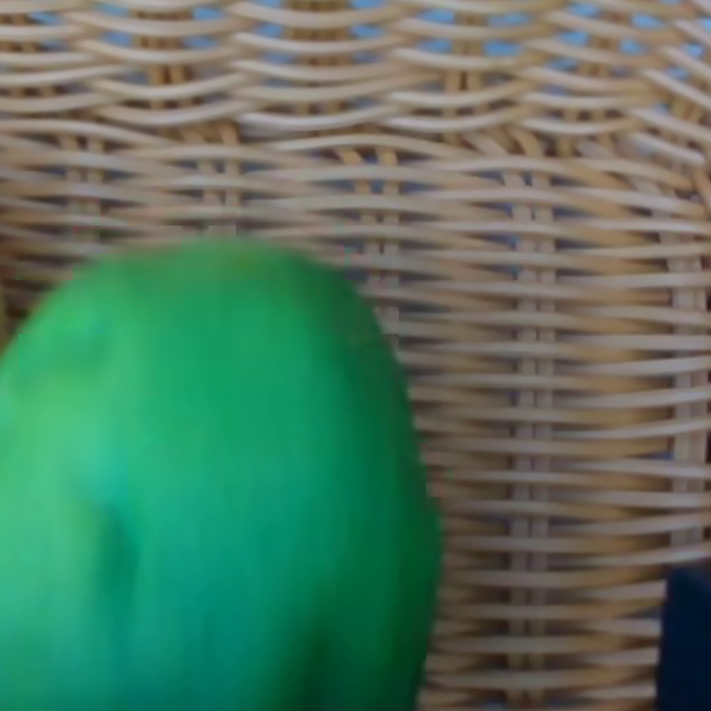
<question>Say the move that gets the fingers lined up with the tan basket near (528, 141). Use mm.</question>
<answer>I'd say 45 millimetres right and 43 millimetres up.</answer>
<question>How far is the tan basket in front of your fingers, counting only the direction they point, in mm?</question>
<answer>Still 75 millimetres.</answer>
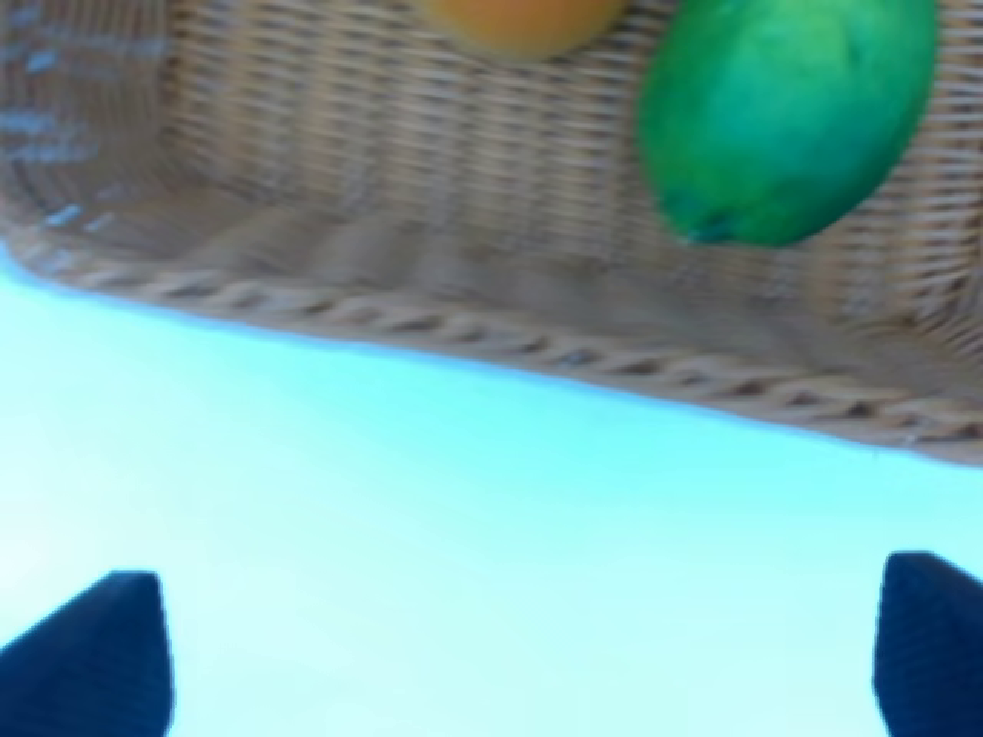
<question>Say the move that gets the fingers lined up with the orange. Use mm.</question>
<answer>I'd say 1 millimetre left and 65 millimetres up.</answer>
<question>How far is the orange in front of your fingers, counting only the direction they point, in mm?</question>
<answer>Still 142 millimetres.</answer>
